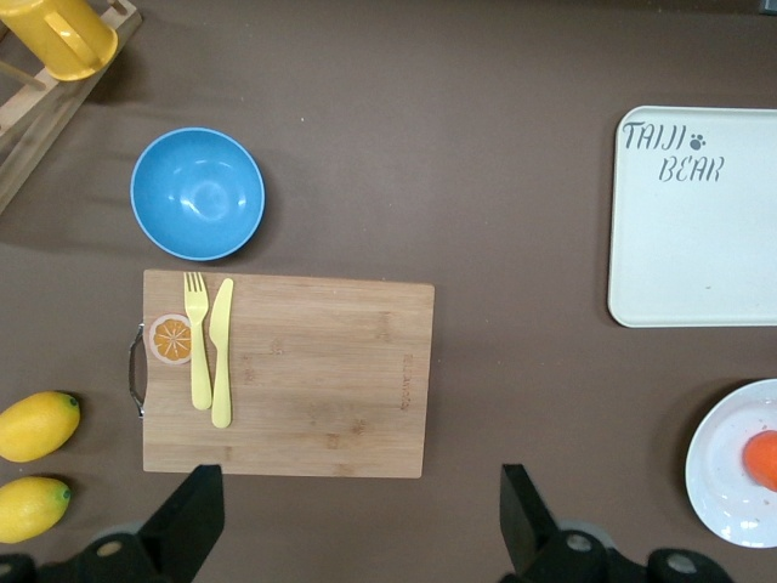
> Tell me the along-axis distance from the gripper's tips to the wooden cutting board at 330,352.
~38.6 cm
> Checking alignment with the wooden cutting board at 330,352: does the arm go left or right?
Left
